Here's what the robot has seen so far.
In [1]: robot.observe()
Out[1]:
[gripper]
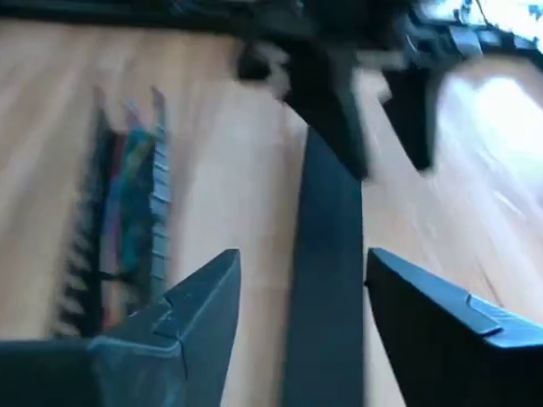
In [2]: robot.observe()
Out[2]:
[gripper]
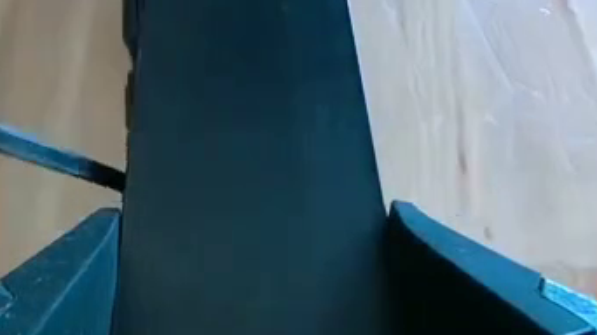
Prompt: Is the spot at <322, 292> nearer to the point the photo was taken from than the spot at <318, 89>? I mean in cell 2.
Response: Yes.

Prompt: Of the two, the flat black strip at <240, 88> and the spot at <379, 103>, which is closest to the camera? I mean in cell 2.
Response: The flat black strip at <240, 88>.

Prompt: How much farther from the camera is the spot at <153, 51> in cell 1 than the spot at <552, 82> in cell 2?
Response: 24.2 centimetres.

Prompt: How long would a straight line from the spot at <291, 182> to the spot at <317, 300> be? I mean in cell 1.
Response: 10.9 centimetres.

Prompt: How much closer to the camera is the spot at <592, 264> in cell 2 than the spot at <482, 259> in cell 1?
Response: 10.8 centimetres.

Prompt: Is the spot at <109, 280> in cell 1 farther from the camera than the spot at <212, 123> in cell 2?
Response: Yes.

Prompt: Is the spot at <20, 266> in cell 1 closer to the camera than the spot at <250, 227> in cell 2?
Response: No.

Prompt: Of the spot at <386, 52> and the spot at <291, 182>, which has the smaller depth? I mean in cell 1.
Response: The spot at <386, 52>.

